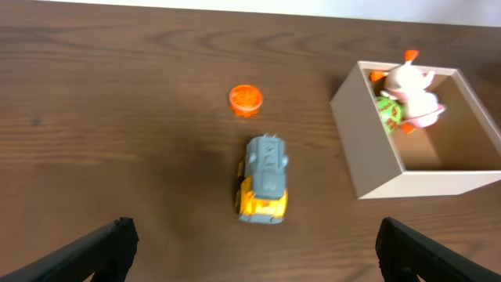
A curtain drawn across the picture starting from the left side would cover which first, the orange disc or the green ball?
The orange disc.

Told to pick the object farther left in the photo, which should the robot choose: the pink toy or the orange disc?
The orange disc.

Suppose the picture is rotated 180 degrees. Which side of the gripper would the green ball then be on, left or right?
Left.

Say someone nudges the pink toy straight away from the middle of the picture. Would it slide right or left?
Right.

